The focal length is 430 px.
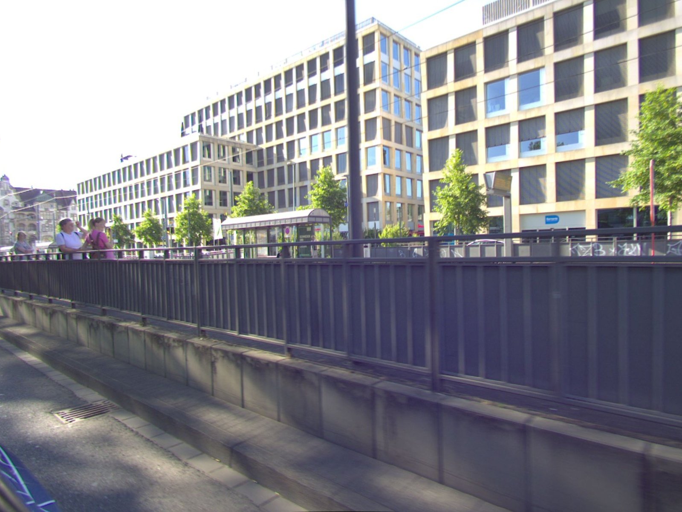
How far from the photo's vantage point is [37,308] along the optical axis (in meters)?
8.23

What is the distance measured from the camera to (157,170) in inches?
3018

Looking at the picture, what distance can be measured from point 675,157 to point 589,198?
985 centimetres

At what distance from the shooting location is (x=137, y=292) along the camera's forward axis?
550 centimetres

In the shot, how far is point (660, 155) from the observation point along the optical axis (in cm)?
2196

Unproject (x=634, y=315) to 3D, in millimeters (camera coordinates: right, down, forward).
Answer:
(1327, 263, 1899)

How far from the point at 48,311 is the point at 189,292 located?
16.0 ft

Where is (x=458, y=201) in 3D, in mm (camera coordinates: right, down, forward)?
(8305, -3724, 29918)

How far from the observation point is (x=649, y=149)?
23.6 metres

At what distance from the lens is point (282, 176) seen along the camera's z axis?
7089 cm

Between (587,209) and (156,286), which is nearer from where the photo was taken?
(156,286)

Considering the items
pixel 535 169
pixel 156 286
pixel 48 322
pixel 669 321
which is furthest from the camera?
pixel 535 169

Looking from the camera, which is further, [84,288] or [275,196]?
[275,196]

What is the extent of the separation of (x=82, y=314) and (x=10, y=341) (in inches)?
81.6

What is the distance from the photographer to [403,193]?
61096 millimetres

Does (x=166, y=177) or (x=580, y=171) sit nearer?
(x=580, y=171)

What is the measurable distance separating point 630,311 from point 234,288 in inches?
122

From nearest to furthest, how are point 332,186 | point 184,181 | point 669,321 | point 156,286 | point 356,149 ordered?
point 669,321
point 356,149
point 156,286
point 332,186
point 184,181

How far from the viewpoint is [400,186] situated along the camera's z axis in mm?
61164

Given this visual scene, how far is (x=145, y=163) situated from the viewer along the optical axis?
7999 cm

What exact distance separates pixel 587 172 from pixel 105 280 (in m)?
33.4

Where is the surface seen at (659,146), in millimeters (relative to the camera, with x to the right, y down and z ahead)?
(16659, -5592, 21938)

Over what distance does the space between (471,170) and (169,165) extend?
2225 inches
